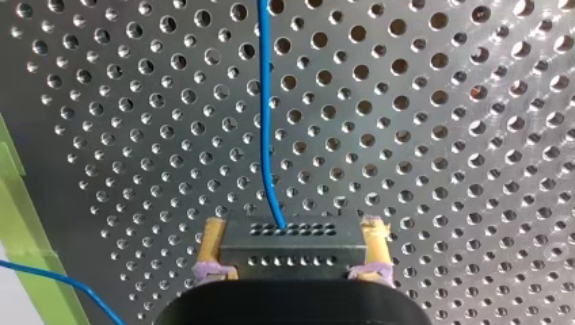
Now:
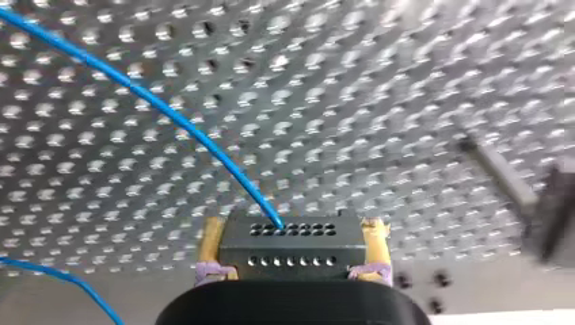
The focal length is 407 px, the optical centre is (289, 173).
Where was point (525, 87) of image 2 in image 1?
out of view
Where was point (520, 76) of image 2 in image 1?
out of view
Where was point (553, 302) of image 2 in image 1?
out of view
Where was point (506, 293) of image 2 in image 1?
out of view
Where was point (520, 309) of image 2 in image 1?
out of view
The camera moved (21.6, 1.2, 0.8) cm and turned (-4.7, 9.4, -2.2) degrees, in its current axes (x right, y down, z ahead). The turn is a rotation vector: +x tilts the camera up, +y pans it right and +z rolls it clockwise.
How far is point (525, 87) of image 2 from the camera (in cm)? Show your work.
In image 1: out of view, so can't triangulate
Estimated depth ≈ 23.7 cm
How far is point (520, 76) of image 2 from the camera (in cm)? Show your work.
In image 1: out of view, so can't triangulate
Estimated depth ≈ 23.3 cm
